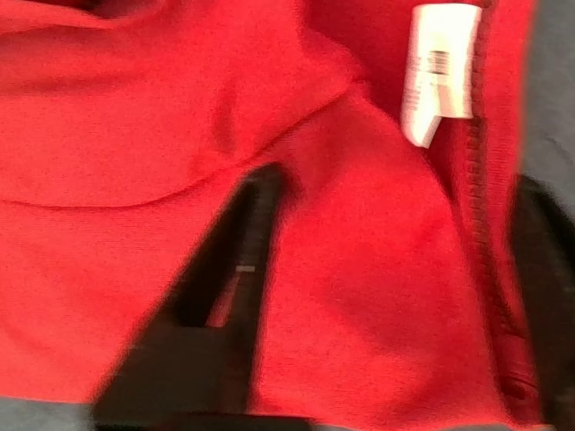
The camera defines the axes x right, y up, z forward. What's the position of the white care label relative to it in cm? 2.1, 3.9, 10.9
